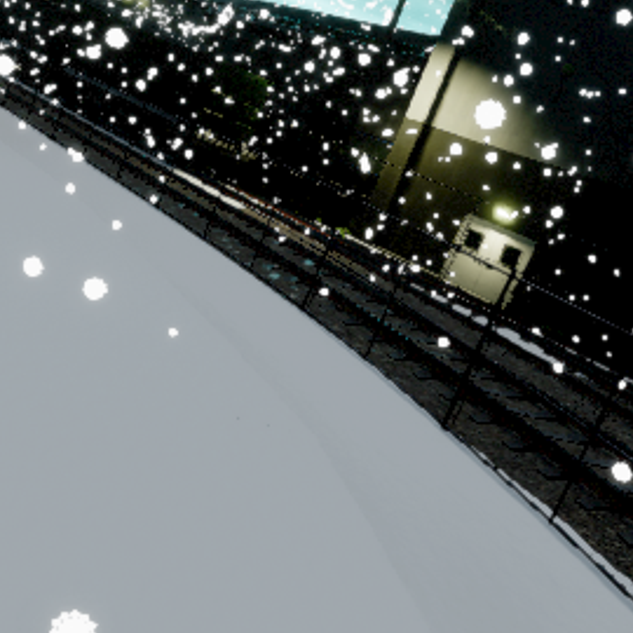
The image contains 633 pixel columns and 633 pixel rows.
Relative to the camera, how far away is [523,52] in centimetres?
2599

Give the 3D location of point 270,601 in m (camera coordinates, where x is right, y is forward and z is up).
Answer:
(-0.27, 4.41, -1.57)

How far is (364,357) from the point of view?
11261 mm

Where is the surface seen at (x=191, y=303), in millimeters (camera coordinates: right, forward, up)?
(-1793, 10552, 222)

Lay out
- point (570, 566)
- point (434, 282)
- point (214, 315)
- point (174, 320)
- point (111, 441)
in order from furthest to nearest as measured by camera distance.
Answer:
point (434, 282) → point (214, 315) → point (174, 320) → point (570, 566) → point (111, 441)

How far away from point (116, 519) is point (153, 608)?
72 centimetres

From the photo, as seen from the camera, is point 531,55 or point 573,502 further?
point 531,55

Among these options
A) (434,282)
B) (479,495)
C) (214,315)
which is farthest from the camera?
(434,282)

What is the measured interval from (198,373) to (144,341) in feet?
2.31

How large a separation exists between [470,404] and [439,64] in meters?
20.2

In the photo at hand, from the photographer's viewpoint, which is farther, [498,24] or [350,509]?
[498,24]

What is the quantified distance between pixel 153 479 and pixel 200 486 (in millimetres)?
353

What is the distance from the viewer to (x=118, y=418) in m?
5.72

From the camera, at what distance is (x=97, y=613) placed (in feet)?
12.2

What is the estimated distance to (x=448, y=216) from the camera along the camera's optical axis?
89.8 ft

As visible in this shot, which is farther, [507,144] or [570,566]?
[507,144]

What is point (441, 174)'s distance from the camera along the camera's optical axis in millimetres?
27763

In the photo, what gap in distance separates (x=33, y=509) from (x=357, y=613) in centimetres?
198

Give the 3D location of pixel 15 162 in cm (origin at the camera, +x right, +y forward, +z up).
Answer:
(-595, 1422, 305)

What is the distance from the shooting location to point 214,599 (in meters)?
4.21

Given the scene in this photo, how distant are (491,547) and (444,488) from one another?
837 millimetres

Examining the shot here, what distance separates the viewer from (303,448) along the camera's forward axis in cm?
668

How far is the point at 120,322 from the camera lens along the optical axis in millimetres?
7811
